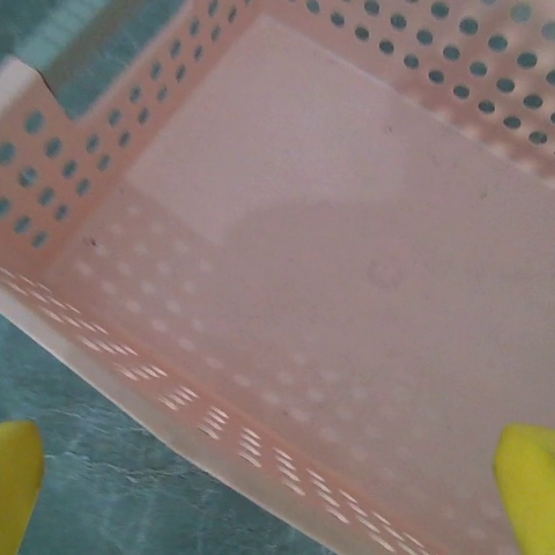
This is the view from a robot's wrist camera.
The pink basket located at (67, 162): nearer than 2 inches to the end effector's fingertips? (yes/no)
no
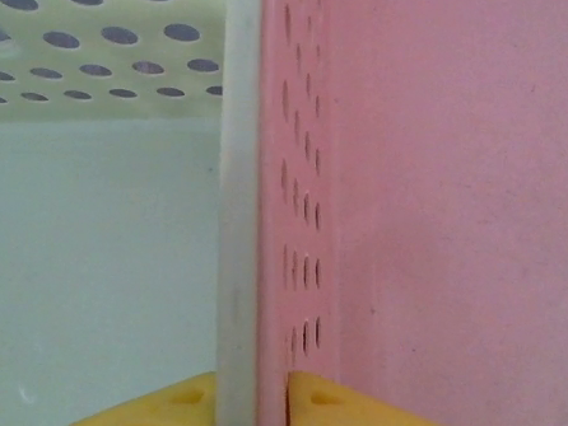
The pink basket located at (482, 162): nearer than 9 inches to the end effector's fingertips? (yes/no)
yes
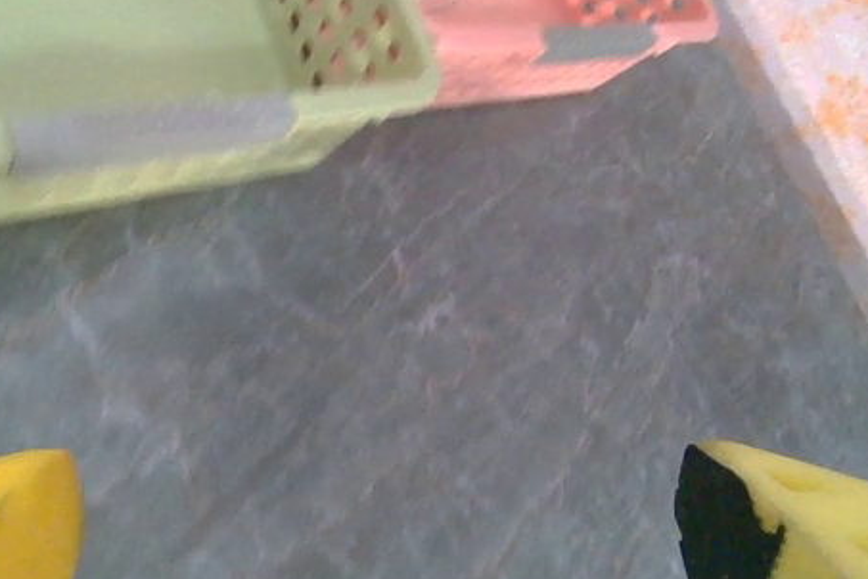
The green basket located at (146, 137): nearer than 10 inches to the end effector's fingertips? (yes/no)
yes
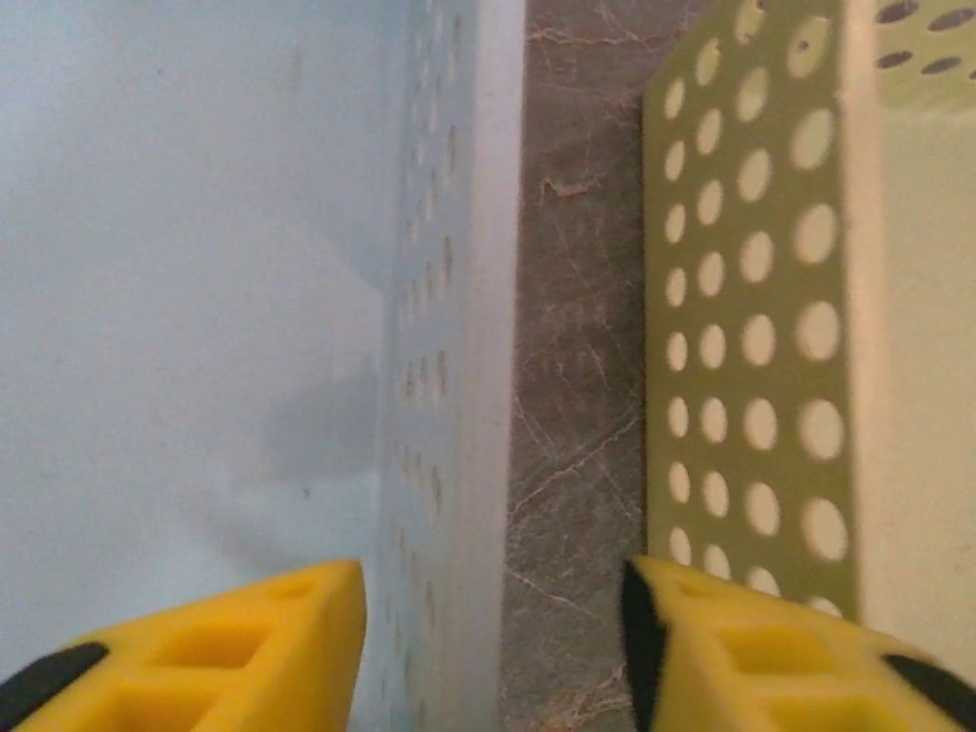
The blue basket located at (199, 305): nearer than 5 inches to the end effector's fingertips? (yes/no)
yes
